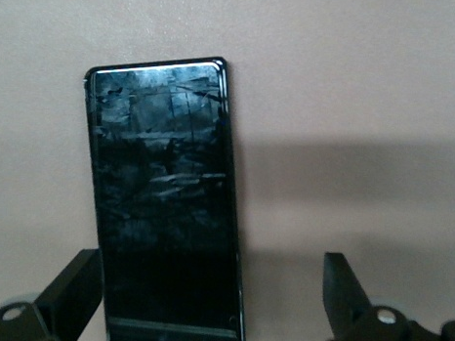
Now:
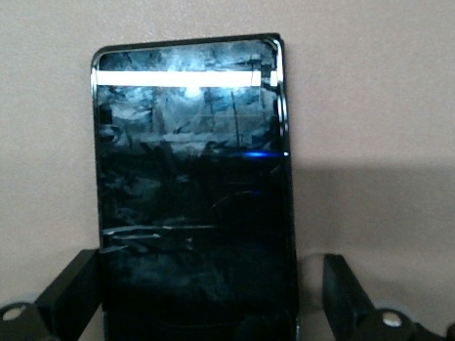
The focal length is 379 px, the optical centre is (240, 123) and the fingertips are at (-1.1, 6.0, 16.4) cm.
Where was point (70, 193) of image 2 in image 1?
[68, 168]
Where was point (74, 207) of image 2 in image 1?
[72, 182]
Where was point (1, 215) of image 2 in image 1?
[5, 188]
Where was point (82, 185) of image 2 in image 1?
[79, 162]
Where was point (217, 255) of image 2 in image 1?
[179, 219]
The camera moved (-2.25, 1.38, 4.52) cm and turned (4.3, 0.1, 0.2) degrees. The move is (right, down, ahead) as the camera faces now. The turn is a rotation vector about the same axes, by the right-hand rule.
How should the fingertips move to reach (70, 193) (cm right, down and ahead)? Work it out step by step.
In image 1: (68, 168)
Lens distortion: small
Corrected for the turn = (68, 168) rotated by (-4.3, -0.1, -0.2) degrees = (65, 198)
Shift in x = 65 − 70 = -5 px, too small to triangulate
Estimated depth ≈ 14.9 cm
Right of the camera = (x − centre x) × depth ÷ focal length = (70 − 240) × 14.9 ÷ 379 = -6.7 cm
Down from the camera = (y − centre y) × depth ÷ focal length = (193 − 123) × 14.9 ÷ 379 = 2.8 cm
Offset = (right, down, depth) − fingertips = (-6.7, 2.8, 14.9) − (-1.1, 6.0, 16.4) = (-5.6, -3.2, -1.5) cm
Between the fingers? no
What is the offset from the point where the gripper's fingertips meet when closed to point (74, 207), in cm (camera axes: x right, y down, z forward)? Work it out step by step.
In image 1: (72, 182)
Lens distortion: small
Corrected for the turn = (72, 182) rotated by (-4.3, -0.1, -0.2) degrees = (69, 212)
Shift in x = 69 − 74 = -5 px, too small to triangulate
Estimated depth ≈ 14.9 cm
Right of the camera = (x − centre x) × depth ÷ focal length = (74 − 240) × 14.9 ÷ 379 = -6.5 cm
Down from the camera = (y − centre y) × depth ÷ focal length = (207 − 123) × 14.9 ÷ 379 = 3.3 cm
Offset = (right, down, depth) − fingertips = (-6.5, 3.3, 14.9) − (-1.1, 6.0, 16.4) = (-5.4, -2.7, -1.5) cm
Between the fingers? no
